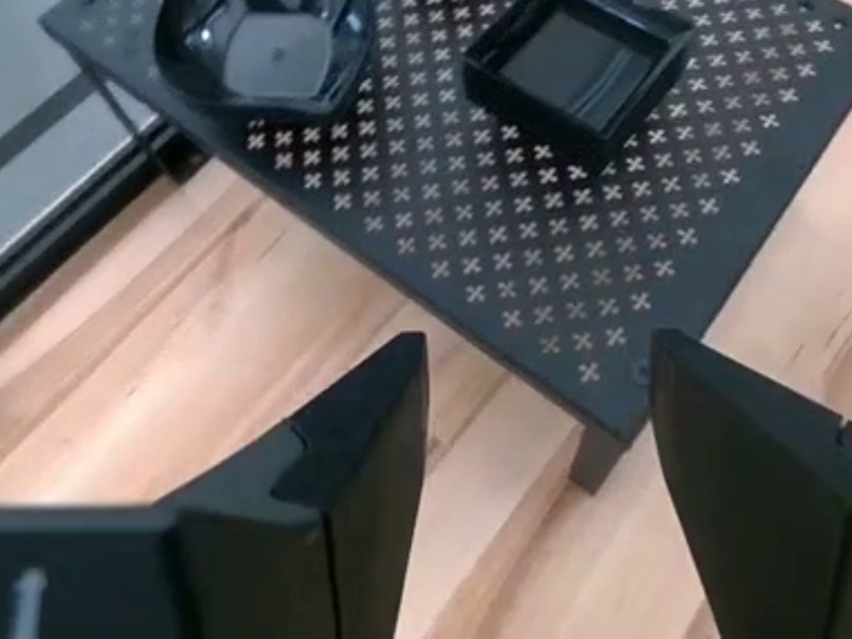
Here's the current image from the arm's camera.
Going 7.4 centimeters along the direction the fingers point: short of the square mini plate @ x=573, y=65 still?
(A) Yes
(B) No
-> (A) Yes
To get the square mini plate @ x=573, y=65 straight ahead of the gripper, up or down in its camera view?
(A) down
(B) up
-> (B) up
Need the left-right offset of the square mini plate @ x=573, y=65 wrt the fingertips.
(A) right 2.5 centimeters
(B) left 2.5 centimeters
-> (A) right 2.5 centimeters
